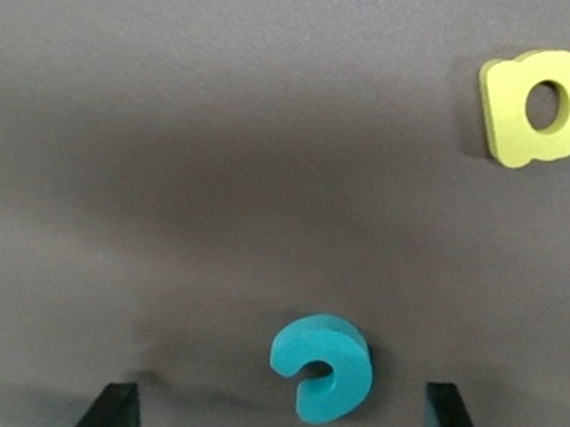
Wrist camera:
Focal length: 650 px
What's the camera's distance to the surface at (342, 397)?
Roughly 15.8 cm from the viewpoint.
Not the pixel distance, the real one: how far is the surface at (324, 4) from the surface at (394, 362)?
That's roughly 8.8 cm.
Need the farther of the surface at (267, 41) and the surface at (394, 362) from the camera.
I'd go with the surface at (394, 362).
What's the distance from my viewpoint to the surface at (324, 4)?
About 13.7 cm.
What's the camera's distance to the surface at (217, 159)?
Estimated at 14.8 cm.
dist the surface at (342, 397) to the surface at (267, 41)?
They're about 8.6 cm apart.
Camera-to-surface at (394, 66) range?
Depth: 14.1 cm.
For this image, determine the depth of the surface at (10, 401).
It's 16.5 cm away.
